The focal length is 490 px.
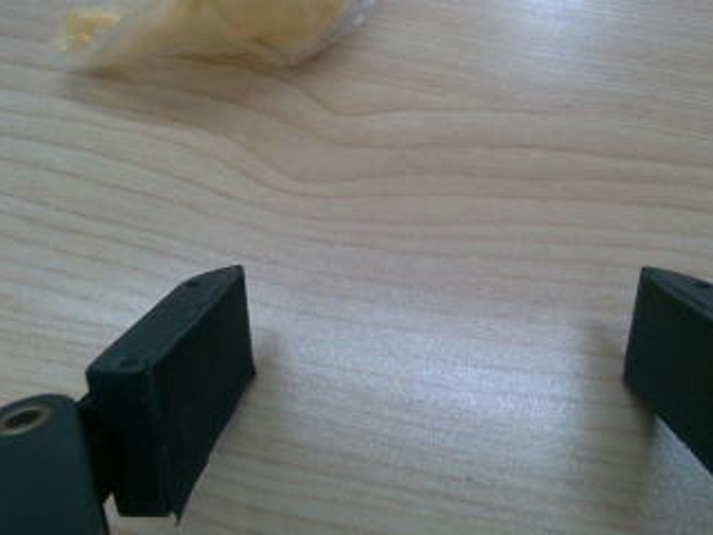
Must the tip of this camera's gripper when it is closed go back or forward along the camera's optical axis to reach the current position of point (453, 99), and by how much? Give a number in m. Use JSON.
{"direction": "forward", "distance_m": 0.028}

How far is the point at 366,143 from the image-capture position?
0.437 feet

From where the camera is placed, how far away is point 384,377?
0.103 m

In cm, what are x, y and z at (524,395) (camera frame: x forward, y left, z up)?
(9.9, -3.5, -2.7)

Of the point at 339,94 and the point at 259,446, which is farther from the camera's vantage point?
the point at 339,94

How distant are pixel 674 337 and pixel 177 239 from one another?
0.108 meters

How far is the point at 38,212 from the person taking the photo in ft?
0.425

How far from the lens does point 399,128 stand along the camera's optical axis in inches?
5.31

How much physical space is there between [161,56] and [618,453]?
0.542 feet

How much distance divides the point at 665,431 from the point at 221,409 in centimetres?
8.7

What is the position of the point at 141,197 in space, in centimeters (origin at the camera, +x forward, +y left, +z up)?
(13.0, 5.5, 1.8)

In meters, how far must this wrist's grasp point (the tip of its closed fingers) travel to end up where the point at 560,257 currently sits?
0.032

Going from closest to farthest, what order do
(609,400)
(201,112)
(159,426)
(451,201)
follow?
(159,426) → (609,400) → (451,201) → (201,112)

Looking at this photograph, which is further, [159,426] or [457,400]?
[457,400]

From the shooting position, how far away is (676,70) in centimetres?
14.0

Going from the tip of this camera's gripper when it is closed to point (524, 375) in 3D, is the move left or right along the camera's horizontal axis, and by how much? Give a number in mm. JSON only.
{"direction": "right", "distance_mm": 18}

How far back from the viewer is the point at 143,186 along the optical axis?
131mm

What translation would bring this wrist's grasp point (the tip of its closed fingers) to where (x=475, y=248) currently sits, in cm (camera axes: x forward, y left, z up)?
(0.5, -1.1, 1.1)

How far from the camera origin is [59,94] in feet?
0.493

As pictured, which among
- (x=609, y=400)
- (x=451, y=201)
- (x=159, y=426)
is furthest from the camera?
(x=451, y=201)

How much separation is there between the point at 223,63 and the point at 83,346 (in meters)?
0.092

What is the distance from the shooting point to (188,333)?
0.229 feet

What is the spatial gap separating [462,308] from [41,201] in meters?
0.111

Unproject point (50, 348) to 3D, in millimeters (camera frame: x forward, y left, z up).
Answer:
(111, 67, -18)

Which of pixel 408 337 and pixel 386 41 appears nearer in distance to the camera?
pixel 408 337

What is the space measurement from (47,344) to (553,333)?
11.2 centimetres

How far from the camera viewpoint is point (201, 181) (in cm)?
13.1
